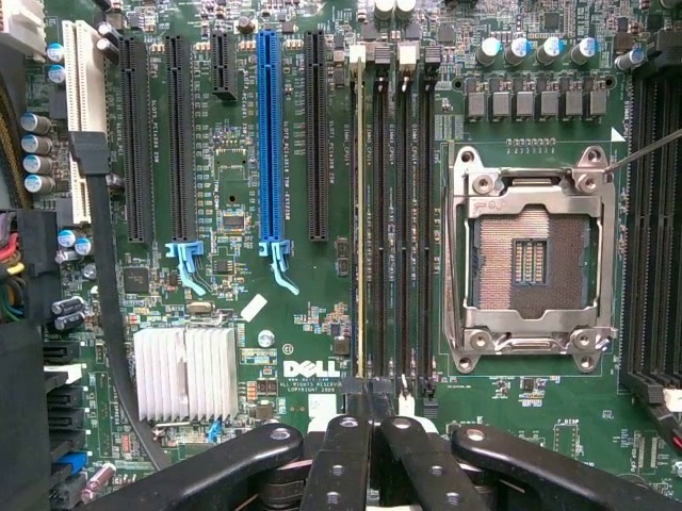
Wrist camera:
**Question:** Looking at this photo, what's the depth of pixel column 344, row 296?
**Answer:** 0.196 metres

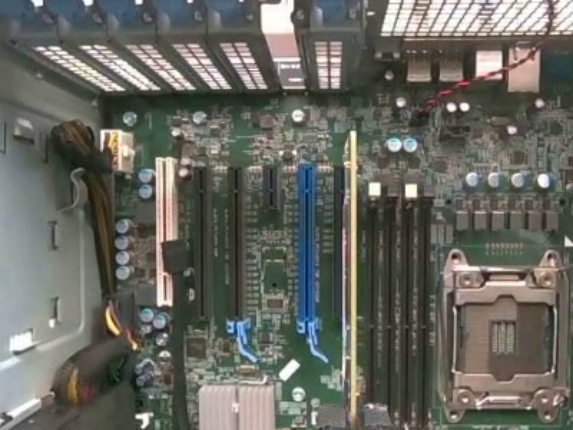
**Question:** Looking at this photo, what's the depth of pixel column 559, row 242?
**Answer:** 0.321 metres

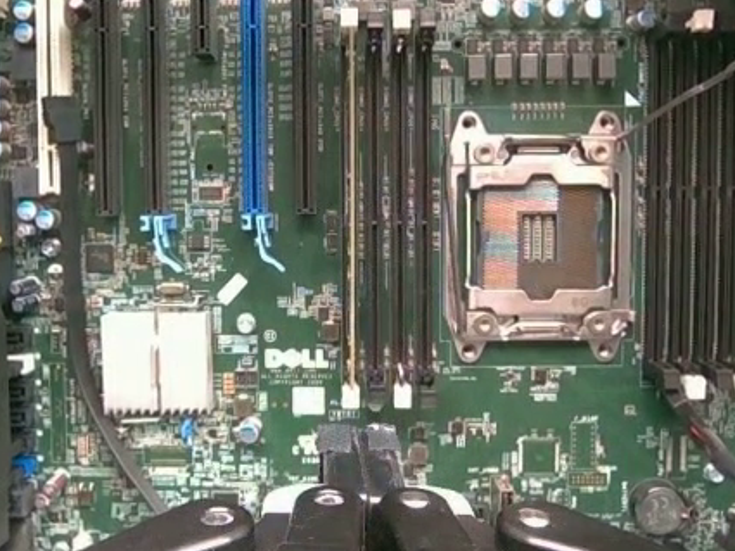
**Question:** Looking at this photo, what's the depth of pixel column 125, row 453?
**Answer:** 0.283 metres

